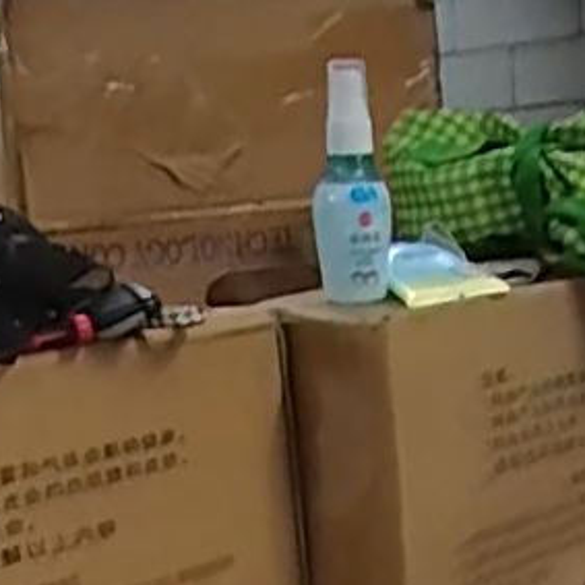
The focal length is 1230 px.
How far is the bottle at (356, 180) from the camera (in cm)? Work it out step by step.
Endpoints: (352, 57), (350, 304)
Real span ~ 12.6 cm
Span in the image = sqrt((352 - 350)**2 + (304 - 57)**2) = 247 px
Distance from the camera = focal length * real span / span in the image = 1230 * 12.6 / 247 = 62.7 cm
